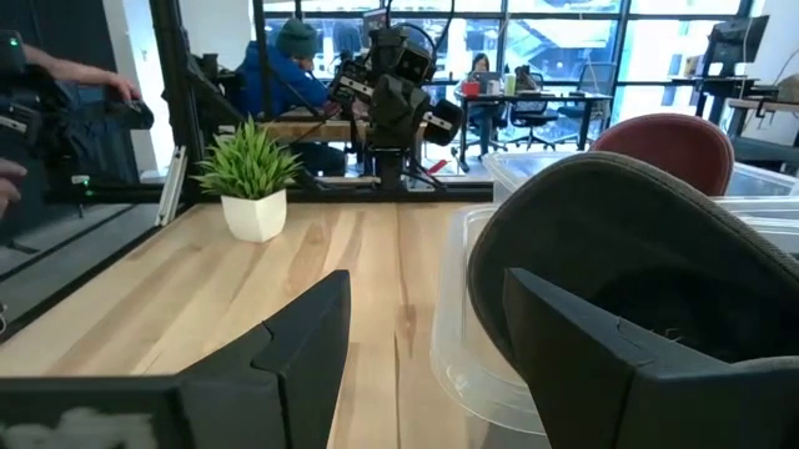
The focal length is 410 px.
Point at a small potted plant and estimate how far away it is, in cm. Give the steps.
Location: (247, 167)
Edges: (224, 136), (284, 224)
Size in pixels = √((284 − 224)² + (224 − 136)²) = 107 px
True size ≈ 15.4 cm
Depth = focal length × true size ÷ size in pixels = 410 × 15.4 ÷ 107 = 59.0 cm
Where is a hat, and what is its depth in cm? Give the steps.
Location: (297, 33)
Edges: (280, 30), (315, 49)
Size in pixels = √((315 − 280)² + (49 − 30)²) = 40 px
True size ≈ 20.3 cm
Depth = focal length × true size ÷ size in pixels = 410 × 20.3 ÷ 40 = 208.1 cm
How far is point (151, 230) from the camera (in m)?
0.642
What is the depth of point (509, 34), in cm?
445.9
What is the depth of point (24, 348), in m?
0.370
